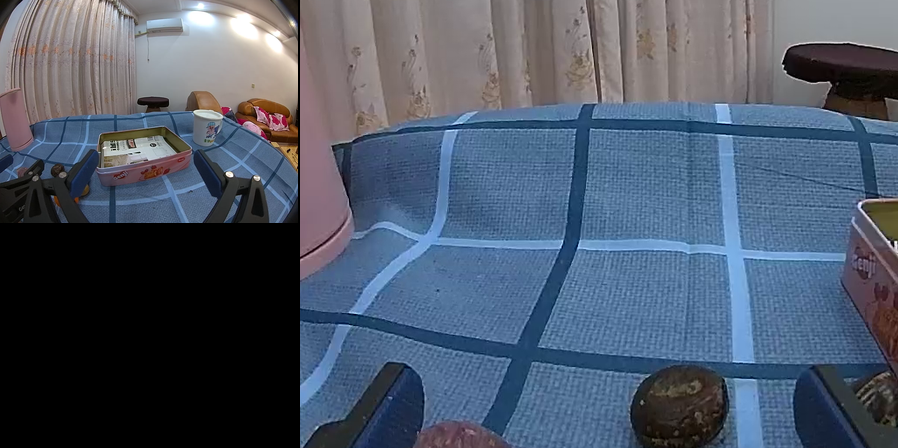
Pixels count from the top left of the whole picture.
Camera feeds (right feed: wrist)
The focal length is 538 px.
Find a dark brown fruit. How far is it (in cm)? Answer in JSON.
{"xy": [677, 407], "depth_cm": 18.8}
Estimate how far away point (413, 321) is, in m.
0.275
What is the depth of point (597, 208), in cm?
36.0
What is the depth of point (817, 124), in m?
0.370
